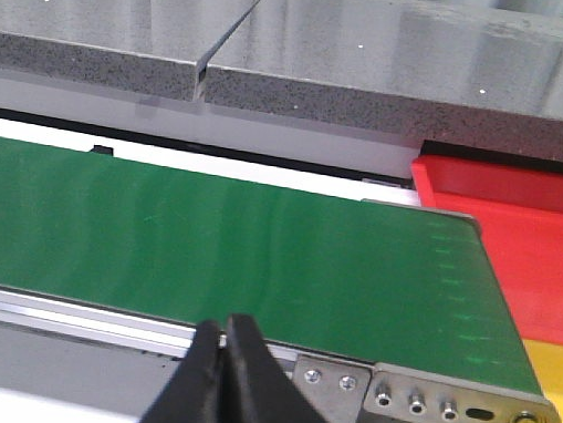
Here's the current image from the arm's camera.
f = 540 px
Left or right of the gripper: the green conveyor belt? right
What's the approach distance from the fingertips to the green conveyor belt? 16.6 cm
